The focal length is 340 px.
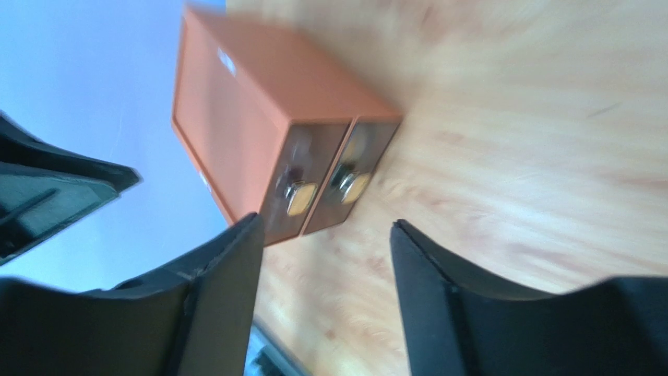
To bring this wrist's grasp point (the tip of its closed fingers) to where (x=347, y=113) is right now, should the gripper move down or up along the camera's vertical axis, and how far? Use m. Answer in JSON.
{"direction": "up", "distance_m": 0.087}

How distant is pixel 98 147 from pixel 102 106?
7.1 centimetres

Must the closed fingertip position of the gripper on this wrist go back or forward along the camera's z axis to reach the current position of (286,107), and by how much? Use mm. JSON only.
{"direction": "forward", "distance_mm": 133}

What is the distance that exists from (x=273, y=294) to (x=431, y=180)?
0.40m

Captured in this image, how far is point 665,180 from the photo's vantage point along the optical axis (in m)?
0.22

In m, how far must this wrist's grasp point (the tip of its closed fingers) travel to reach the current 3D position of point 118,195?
0.18

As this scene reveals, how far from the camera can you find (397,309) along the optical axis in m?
0.41

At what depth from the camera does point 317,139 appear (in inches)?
11.89

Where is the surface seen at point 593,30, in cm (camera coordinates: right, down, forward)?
(19.0, -11.2, 23.9)

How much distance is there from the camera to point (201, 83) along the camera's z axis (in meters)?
0.39

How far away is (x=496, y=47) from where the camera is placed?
0.29 meters

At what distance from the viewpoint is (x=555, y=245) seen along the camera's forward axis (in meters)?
0.27

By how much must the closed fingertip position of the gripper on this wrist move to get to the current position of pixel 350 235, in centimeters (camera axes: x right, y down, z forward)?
(3.0, 4.7, 30.1)

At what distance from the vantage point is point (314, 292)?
52.6 centimetres

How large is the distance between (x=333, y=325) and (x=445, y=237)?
0.812 feet

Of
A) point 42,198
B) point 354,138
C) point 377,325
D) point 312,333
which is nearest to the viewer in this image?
point 42,198

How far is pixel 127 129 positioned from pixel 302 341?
0.49 metres

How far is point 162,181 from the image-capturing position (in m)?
0.67

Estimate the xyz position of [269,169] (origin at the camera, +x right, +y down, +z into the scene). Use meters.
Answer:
(-0.054, -0.016, 0.304)

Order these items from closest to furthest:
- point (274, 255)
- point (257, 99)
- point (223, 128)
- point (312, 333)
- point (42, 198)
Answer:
point (42, 198) → point (257, 99) → point (223, 128) → point (312, 333) → point (274, 255)

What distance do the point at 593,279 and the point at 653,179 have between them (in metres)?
0.08

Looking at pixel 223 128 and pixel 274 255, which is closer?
pixel 223 128

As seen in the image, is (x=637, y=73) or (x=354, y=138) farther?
(x=354, y=138)

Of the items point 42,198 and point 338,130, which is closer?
point 42,198

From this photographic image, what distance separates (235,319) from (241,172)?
0.25m

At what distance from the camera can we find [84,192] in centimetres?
23.1

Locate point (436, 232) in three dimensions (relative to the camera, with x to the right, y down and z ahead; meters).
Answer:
(0.113, 0.048, 0.355)
